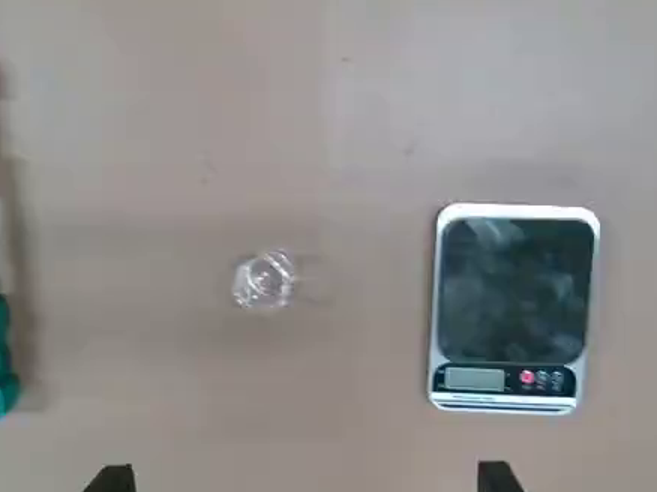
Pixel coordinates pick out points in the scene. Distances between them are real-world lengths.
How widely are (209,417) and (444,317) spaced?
263 mm

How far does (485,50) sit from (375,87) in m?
0.10

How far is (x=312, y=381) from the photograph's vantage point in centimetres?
58.4

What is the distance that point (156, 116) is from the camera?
55.1cm

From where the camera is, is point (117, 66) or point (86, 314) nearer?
point (117, 66)

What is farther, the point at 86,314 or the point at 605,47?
the point at 86,314

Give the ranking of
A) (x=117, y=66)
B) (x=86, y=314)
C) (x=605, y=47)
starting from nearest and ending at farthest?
1. (x=605, y=47)
2. (x=117, y=66)
3. (x=86, y=314)

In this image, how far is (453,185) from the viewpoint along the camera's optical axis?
0.54 metres

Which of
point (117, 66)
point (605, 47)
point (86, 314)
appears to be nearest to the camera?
point (605, 47)

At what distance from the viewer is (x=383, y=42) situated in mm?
525

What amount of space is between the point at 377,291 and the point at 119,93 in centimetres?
30.7

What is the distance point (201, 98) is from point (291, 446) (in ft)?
1.17

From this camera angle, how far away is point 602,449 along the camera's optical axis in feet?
1.89

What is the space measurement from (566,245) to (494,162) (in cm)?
10.0

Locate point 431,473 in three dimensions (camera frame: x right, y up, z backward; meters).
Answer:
(0.107, -0.236, -0.592)

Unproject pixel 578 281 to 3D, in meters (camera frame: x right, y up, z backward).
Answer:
(0.229, -0.032, -0.524)

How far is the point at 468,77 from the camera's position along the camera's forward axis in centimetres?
52.5

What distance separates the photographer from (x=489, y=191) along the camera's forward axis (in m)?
0.54

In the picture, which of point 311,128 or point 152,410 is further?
point 152,410

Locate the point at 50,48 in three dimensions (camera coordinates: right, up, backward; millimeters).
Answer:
(-257, 183, -547)

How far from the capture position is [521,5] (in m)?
0.51

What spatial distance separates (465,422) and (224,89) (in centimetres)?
40.2

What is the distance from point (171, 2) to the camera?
0.53m
